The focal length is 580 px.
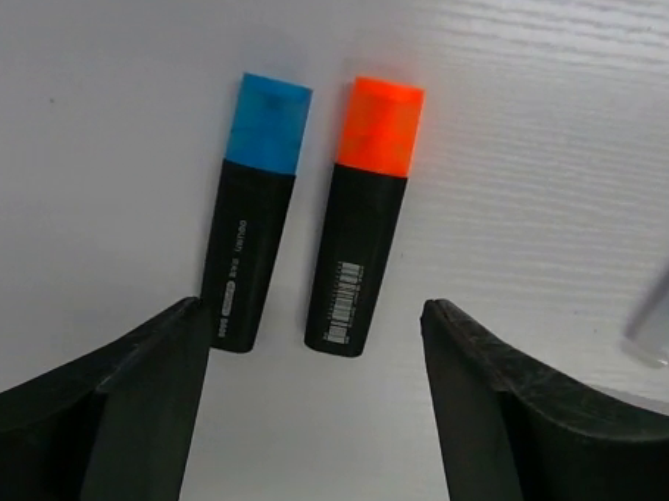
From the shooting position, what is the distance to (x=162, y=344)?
109 mm

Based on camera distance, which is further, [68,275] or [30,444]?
[68,275]

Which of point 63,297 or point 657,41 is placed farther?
point 63,297

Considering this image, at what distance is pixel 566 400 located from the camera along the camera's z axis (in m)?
0.081

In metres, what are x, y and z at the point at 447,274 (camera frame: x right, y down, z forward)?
(0.045, 0.009, 0.228)

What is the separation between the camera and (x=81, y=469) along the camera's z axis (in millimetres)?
74

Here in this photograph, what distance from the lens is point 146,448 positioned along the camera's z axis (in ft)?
0.325

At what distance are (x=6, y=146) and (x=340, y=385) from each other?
0.162 metres

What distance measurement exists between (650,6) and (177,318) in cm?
20.0

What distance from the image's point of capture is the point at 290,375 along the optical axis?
0.237 m

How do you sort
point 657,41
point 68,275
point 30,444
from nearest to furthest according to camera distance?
point 30,444 < point 657,41 < point 68,275

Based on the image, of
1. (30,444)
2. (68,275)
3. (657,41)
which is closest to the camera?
(30,444)

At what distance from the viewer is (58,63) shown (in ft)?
0.708

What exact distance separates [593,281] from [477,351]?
0.145 metres

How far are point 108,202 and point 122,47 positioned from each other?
0.193ft

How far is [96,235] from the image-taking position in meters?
0.228

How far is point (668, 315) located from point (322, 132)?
5.99 inches

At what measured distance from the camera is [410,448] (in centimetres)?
24.2

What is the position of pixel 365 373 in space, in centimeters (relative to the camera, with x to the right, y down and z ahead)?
(1.3, 5.1, 23.6)

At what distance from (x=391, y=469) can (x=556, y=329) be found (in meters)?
0.090

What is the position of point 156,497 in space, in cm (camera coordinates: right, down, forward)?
(-3.3, 4.5, 10.5)

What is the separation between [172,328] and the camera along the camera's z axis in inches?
4.67
